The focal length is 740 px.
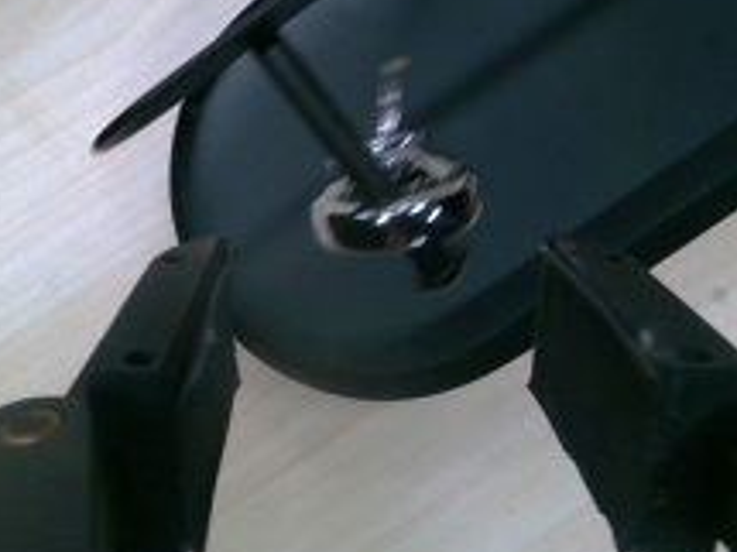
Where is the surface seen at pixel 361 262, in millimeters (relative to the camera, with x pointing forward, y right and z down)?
(284, -3, -5)

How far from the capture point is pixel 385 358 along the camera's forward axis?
0.29m

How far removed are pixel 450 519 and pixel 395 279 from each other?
0.330ft

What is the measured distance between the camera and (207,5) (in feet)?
0.86

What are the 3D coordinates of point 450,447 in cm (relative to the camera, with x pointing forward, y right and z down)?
(30.0, 3.2, 6.8)

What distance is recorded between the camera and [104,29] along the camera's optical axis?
0.844 feet

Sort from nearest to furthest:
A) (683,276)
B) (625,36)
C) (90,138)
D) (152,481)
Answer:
1. (152,481)
2. (90,138)
3. (625,36)
4. (683,276)

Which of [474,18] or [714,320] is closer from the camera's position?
[474,18]

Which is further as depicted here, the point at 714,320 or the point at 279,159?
the point at 714,320

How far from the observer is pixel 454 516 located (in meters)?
0.30

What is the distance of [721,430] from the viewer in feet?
0.24

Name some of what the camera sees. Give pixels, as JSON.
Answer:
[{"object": "key ring", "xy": [395, 197]}]

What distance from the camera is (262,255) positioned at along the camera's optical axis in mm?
277

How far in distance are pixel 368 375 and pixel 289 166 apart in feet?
0.28

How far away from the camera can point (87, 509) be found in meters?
0.06

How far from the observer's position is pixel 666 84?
29.0 centimetres

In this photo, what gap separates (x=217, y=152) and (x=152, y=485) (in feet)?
0.68

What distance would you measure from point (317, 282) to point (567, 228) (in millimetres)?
99
